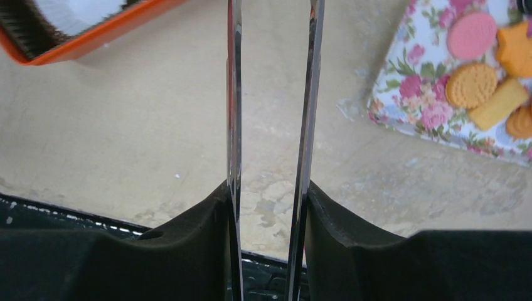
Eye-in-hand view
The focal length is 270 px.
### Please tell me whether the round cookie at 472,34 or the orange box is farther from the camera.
round cookie

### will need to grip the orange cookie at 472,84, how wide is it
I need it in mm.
50

